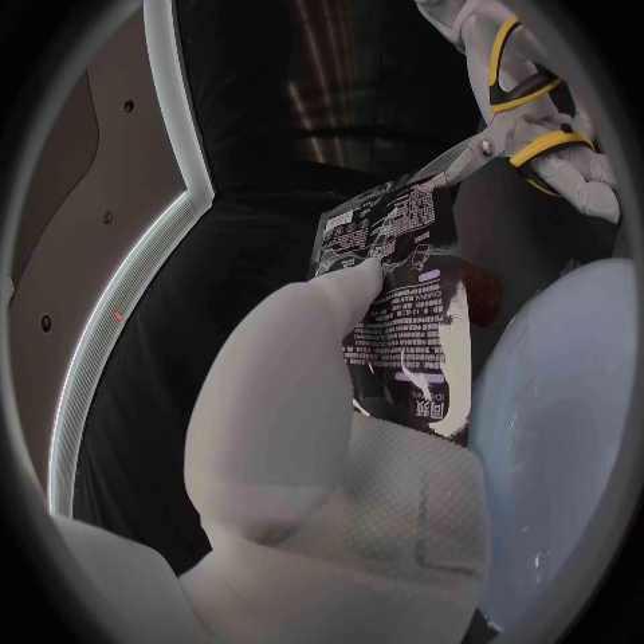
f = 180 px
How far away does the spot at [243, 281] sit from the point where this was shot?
The camera is 842 millimeters from the spot at [243, 281].

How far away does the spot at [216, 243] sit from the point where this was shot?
The camera is 985 millimeters from the spot at [216, 243].

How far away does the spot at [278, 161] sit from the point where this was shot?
The camera is 953 millimeters from the spot at [278, 161].

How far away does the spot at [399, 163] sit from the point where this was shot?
The camera is 799 millimeters from the spot at [399, 163].

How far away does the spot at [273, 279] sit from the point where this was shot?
The camera is 836 millimeters from the spot at [273, 279].

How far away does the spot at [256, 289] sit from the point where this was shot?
The camera is 815 millimeters from the spot at [256, 289].

